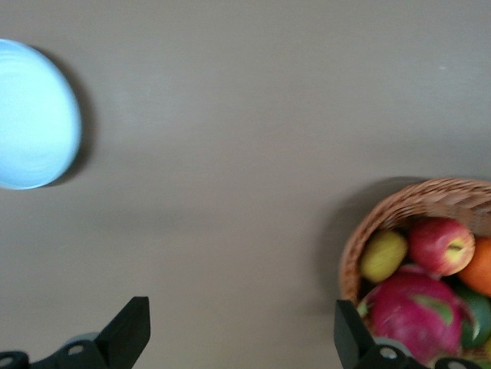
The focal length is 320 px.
How should the TCP move, along its own three axes, to reach the blue plate at (40, 118)? Round it. Left: 12 inches, up: 6 inches, forward: 11 inches.
Tell me whether the jaws would still fall short of the green fruit at (381, 259) once pushed 10 inches along their axis. Return a boolean. False
Sideways, where's the green fruit at (381, 259) compared to the fingertips? Round it. Right: 6 inches.
What lateral correction lines the TCP up with the apple at (441, 243)? Round it. Right: 9 inches.
